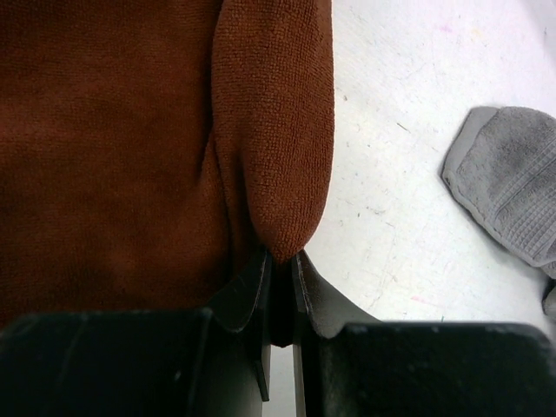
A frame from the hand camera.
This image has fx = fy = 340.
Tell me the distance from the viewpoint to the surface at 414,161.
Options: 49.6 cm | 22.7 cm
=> 22.7 cm
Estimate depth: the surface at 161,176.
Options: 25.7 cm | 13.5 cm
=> 13.5 cm
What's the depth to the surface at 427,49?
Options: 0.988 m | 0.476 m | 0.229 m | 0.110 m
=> 0.229 m
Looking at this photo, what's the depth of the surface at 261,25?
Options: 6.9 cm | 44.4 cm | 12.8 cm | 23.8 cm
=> 12.8 cm
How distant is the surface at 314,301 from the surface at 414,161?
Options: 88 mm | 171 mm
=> 171 mm
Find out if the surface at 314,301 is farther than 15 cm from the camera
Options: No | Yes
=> No
